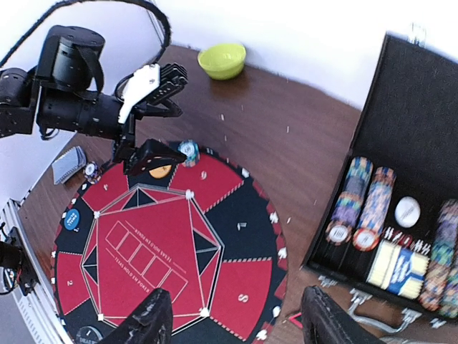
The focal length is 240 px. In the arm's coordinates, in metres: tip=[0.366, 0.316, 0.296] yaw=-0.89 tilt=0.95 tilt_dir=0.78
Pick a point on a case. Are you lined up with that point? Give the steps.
Case: pixel (401, 86)
Going straight down, the gripper lands at: (263, 298)
Gap right in the image ≈ 0.226 m
Gap up in the image ≈ 0.236 m
Image right, in the arm's axes = (cos(yaw), sin(yaw)) = (cos(-0.89), sin(-0.89)) = (0.629, -0.777)
Image up, in the arm's axes = (-sin(yaw), cos(yaw)) = (0.777, 0.629)
Move = gap right * image right + gap up * image up = 0.226 * (0.629, -0.777) + 0.236 * (0.777, 0.629) = (0.326, -0.027) m
Target = tip + move = (0.366, 0.316) + (0.326, -0.027) = (0.692, 0.289) m
Distance to move = sqrt(0.326^2 + (-0.027)^2) = 0.327 m
Lined up (within 0.02 m)? 0.327 >= 0.02, so no
